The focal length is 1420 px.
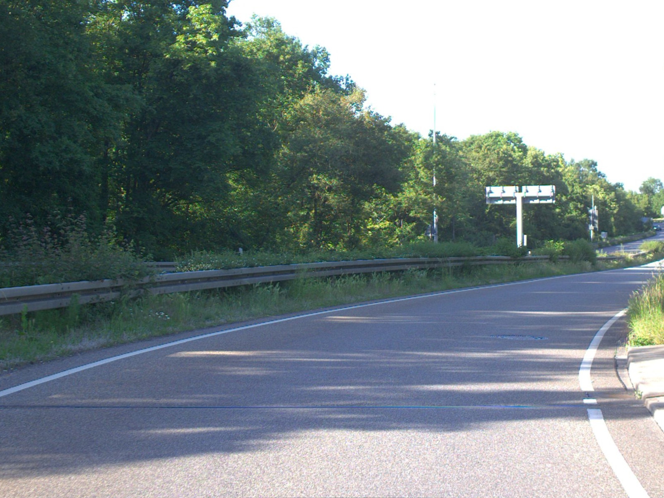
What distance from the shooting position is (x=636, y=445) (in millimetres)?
10682

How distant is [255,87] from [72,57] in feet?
36.8

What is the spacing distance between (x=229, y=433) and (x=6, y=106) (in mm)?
28411

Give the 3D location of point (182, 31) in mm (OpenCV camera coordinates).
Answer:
(-5225, -7551, 49700)

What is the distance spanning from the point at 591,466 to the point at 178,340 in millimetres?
9485

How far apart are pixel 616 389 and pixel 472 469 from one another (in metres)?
5.65

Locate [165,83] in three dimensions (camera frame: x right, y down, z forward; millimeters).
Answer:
(-5540, -5470, 47461)

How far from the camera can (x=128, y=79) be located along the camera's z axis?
4977 cm

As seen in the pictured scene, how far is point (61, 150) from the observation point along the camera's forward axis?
38.5 m

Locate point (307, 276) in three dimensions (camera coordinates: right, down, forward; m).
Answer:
(-0.49, 0.55, 28.63)

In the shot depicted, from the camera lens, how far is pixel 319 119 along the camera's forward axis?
70958 millimetres

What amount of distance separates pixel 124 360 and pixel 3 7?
22.0m

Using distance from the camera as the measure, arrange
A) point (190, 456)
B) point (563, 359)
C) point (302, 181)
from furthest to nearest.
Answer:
point (302, 181)
point (563, 359)
point (190, 456)

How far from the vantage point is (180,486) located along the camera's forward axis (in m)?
8.36

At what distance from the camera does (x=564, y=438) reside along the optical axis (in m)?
10.9

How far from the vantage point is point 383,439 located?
10.5 metres

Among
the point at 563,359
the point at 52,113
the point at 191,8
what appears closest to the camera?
the point at 563,359

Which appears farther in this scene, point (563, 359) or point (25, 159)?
point (25, 159)

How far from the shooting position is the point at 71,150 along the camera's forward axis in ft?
127

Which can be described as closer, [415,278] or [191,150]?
[415,278]

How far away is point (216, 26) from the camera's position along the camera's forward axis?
4696cm

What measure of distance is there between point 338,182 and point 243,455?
59275 mm

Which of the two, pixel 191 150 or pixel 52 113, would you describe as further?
pixel 191 150
